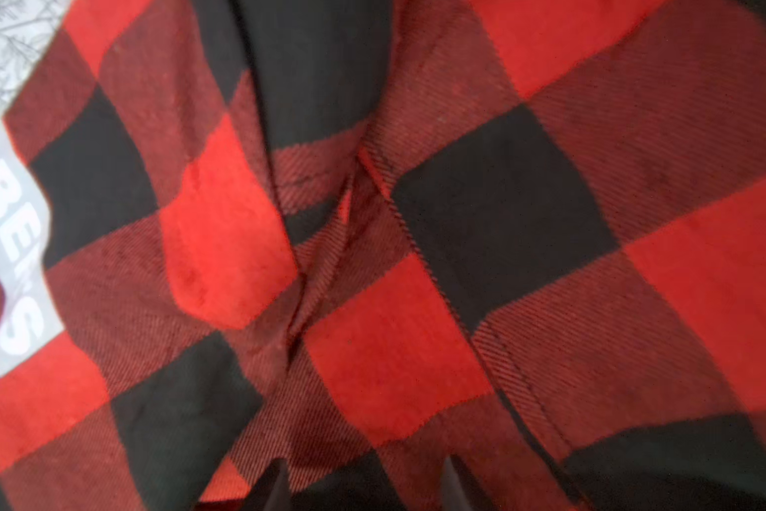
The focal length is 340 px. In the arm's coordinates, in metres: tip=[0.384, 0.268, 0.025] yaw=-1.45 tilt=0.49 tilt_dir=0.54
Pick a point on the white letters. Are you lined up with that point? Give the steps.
White letters: pixel (18, 330)
Where the gripper would land: (367, 466)
Gap right in the image ≈ -0.116 m
Gap up in the image ≈ 0.037 m
Image right, in the arm's axes = (cos(yaw), sin(yaw)) = (cos(-1.45), sin(-1.45)) = (0.121, -0.993)
Image up, in the arm's axes = (-sin(yaw), cos(yaw)) = (0.993, 0.121)
Move = gap right * image right + gap up * image up = -0.116 * (0.121, -0.993) + 0.037 * (0.993, 0.121) = (0.023, 0.120) m
Target = tip + move = (0.384, 0.268) + (0.023, 0.120) = (0.407, 0.388) m
Length of the move = sqrt(0.023^2 + 0.120^2) = 0.122 m
Lined up (within 0.02 m)? 0.122 >= 0.02, so no
